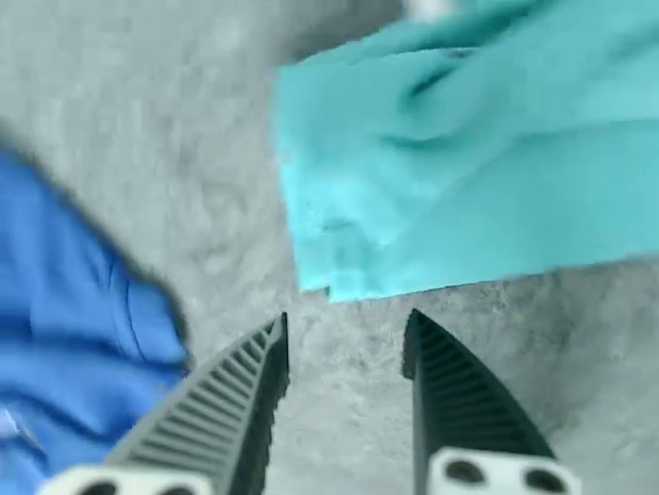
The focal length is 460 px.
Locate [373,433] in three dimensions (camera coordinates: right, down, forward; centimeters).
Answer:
(2.4, 9.7, 24.6)

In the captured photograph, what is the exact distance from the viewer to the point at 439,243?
0.202 meters

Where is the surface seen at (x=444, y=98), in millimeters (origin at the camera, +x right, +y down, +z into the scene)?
(45, -58, 179)

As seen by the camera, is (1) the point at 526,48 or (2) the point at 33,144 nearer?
(1) the point at 526,48

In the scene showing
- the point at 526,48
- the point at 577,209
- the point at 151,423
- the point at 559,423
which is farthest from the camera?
the point at 559,423

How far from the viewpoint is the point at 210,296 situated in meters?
0.224

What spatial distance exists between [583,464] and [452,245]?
15.3 centimetres

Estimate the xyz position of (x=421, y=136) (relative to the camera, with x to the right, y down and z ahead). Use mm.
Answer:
(37, -44, 184)

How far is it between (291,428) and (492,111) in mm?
182

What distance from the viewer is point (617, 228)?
204 millimetres

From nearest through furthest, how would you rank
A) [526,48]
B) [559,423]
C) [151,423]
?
[151,423]
[526,48]
[559,423]

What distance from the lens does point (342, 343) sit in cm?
23.0

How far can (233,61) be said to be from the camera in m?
0.190

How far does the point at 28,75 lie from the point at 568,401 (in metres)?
0.294

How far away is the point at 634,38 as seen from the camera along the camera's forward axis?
0.577 ft

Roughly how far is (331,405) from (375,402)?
0.023 metres

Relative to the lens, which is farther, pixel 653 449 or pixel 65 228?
pixel 653 449

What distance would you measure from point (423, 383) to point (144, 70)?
167mm

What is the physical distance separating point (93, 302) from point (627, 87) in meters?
0.238

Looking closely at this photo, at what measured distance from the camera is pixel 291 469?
0.256 metres

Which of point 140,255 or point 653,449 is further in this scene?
point 653,449

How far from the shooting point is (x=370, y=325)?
22.7 cm

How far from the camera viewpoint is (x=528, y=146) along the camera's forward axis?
7.59 inches
